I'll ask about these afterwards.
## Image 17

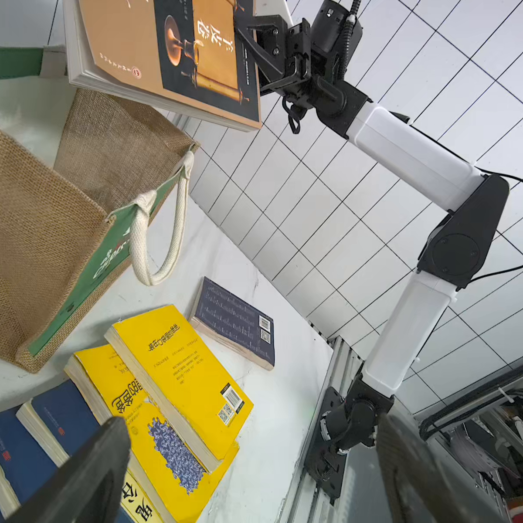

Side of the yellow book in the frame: left.
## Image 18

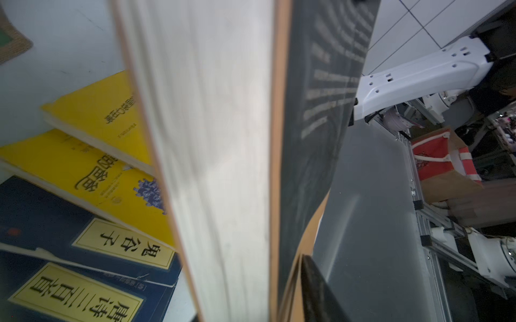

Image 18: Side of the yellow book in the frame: left.
